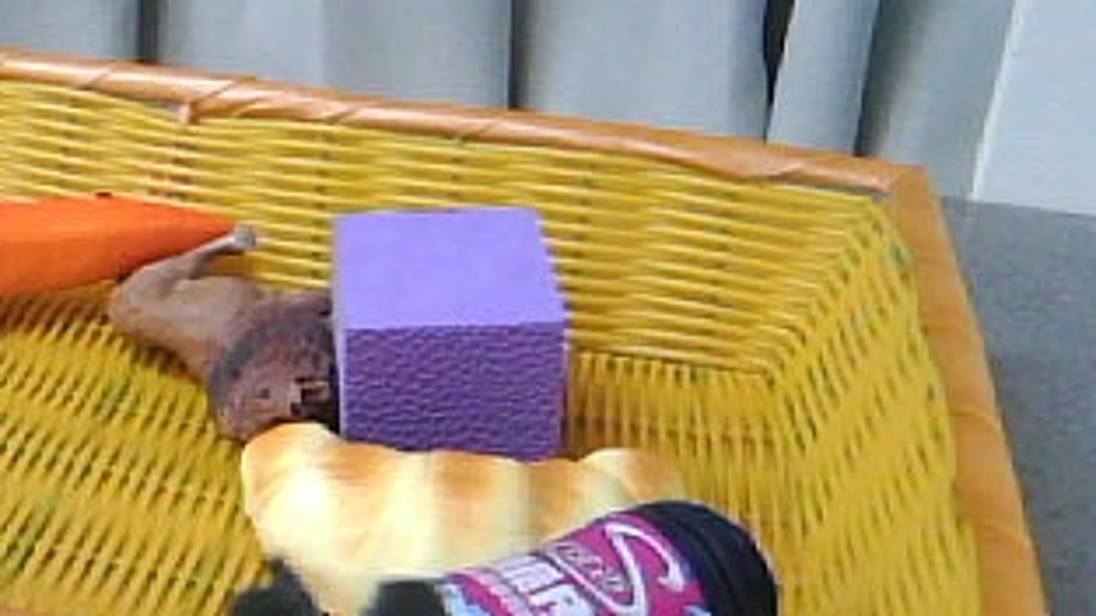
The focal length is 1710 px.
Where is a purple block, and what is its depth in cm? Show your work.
Location: (446, 295)
Edge pixels: (337, 334), (565, 334)
Size in pixels = 565 - 337 = 228 px
Real size: about 5.9 cm
Distance from the camera = focal length * real size / size in pixels = 1710 * 5.9 / 228 = 44.2 cm
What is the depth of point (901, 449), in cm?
41.7
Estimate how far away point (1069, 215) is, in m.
0.683
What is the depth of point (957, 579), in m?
0.355
